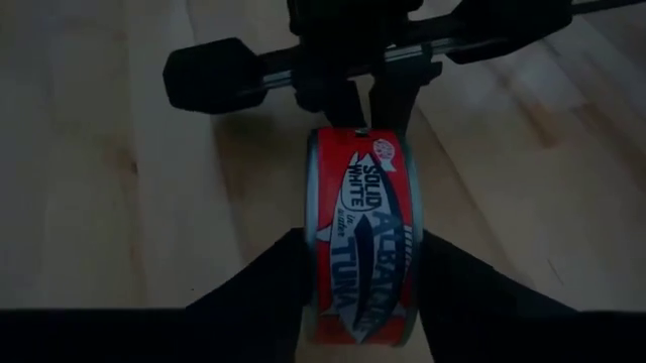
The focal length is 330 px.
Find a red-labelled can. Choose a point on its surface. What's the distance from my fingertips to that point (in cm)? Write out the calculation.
Where the fingertips would meet: at (357, 239), depth ≈ 10.9 cm
Red-labelled can: at (364, 226), depth ≈ 8.9 cm
Ahead = object depth − fingertip depth = 8.9 − 10.9 = -2.0 cm
Right of the fingertips ≈ 0.0 cm
Down from the fingertips ≈ -0.7 cm
Distance = √(ahead² + right² + down²) = √((-2.0)² + 0.0² + (-0.7)²) = 2.1 cm
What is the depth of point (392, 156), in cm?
9.9
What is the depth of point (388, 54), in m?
0.15
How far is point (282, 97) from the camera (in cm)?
21.8
